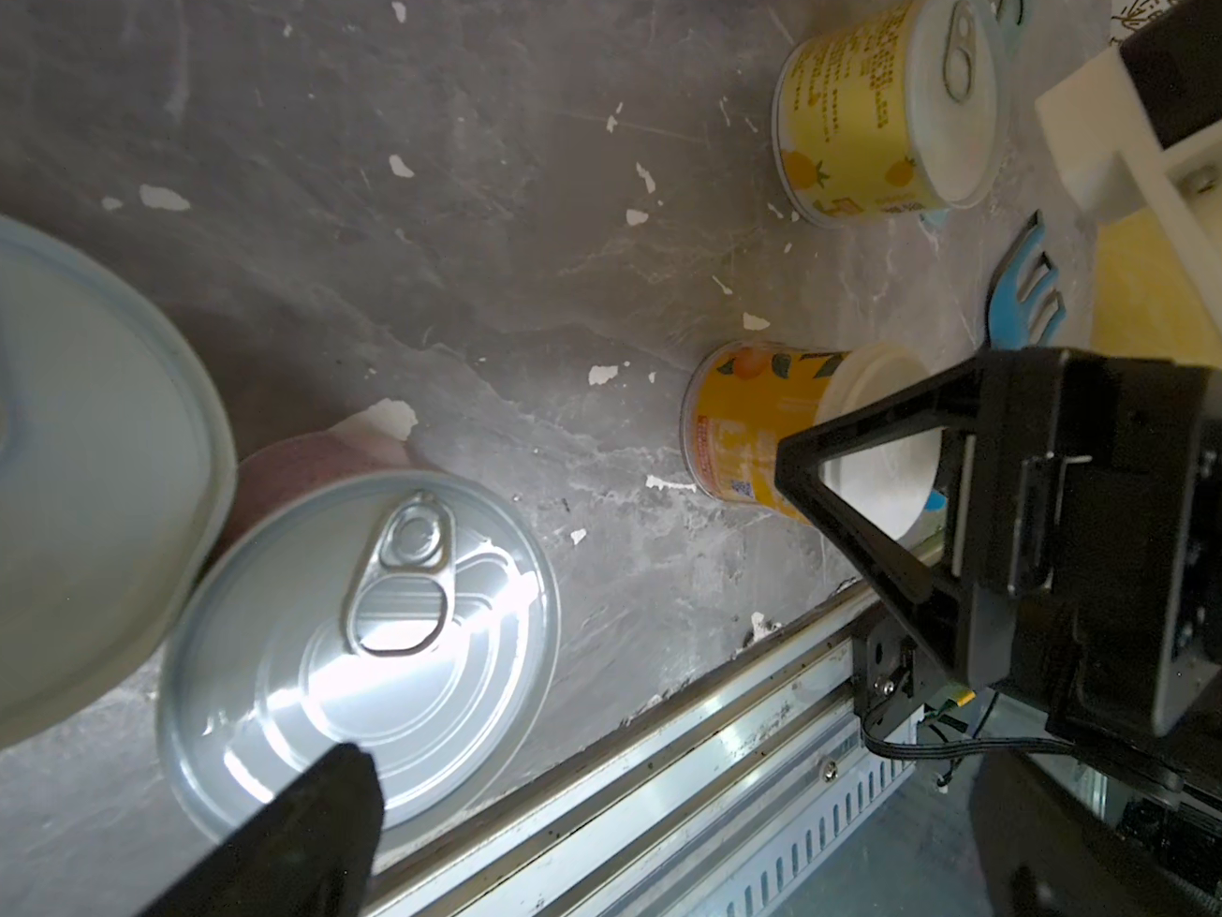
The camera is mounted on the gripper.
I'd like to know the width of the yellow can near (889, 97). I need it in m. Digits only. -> 0.091
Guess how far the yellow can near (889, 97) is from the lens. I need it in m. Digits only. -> 0.222
